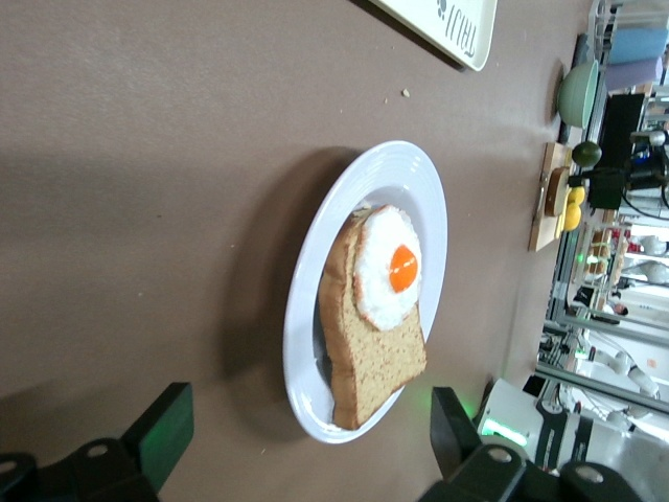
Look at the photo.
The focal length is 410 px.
how far ahead of the gripper tips is the plate at (393, 173) along its axis
roughly 12.6 cm

lateral delta fingertips to the plate at (393, 173)
right: 4.9 cm

How far the fingers are from the egg-topped slice at (387, 276)?
roughly 13.7 cm

In the gripper's own coordinates, how far up or down is the plate at (393, 173) from its approach axis?
up: 10.9 cm

